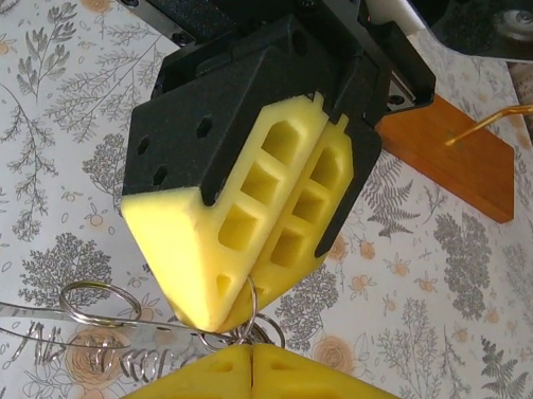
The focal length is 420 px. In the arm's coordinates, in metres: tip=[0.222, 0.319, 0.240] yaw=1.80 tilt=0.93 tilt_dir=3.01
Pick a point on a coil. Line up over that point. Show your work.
Coil: at (110, 348)
Spot straight below the gripper: (107, 382)
Gap right in the picture ≈ -0.001 m
Gap up in the picture ≈ 0.022 m
Picture right, in the arm's axes = (cos(yaw), sin(yaw)) = (cos(1.80), sin(1.80)) = (-0.227, 0.974)
Picture up, in the arm's axes = (-sin(yaw), cos(yaw)) = (-0.974, -0.227)
Move = gap right · picture right + gap up · picture up = -0.001 · (-0.227, 0.974) + 0.022 · (-0.974, -0.227) = (-0.021, -0.006) m
New position = tip + move = (0.222, 0.319) + (-0.021, -0.006) = (0.201, 0.313) m
Distance to move = √((-0.021)² + (-0.006)²) = 0.022 m
Already lined up (within 0.02 m)? 0.022 ≥ 0.02, so no
